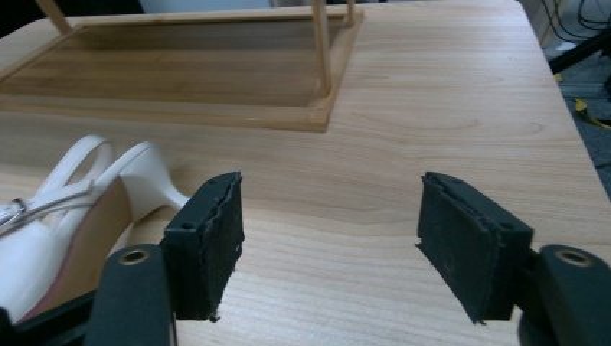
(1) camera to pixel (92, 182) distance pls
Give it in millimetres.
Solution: Approximately 173mm.
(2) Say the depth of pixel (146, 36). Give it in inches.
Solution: Approximately 17.4in.
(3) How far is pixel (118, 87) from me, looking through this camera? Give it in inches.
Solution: Approximately 13.9in.
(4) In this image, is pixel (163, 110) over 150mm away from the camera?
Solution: Yes.
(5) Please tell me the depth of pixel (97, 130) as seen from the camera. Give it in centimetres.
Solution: Approximately 30.8cm.
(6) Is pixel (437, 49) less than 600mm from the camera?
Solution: Yes.
